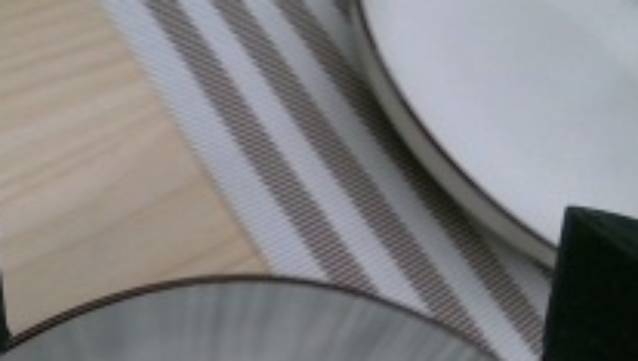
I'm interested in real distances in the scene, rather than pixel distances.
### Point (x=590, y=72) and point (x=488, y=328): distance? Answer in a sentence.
The 3D distance between point (x=590, y=72) and point (x=488, y=328) comes to 13.3 centimetres.

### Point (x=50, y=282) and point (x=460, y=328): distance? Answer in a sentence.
The 3D distance between point (x=50, y=282) and point (x=460, y=328) comes to 11.9 centimetres.

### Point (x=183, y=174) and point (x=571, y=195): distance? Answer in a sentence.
The 3D distance between point (x=183, y=174) and point (x=571, y=195) comes to 14.0 centimetres.

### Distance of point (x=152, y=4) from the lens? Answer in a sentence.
The camera is separated from point (x=152, y=4) by 22.1 centimetres.

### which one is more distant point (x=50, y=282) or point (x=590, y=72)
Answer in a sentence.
Of point (x=50, y=282) and point (x=590, y=72), the more remote from the camera is point (x=590, y=72).

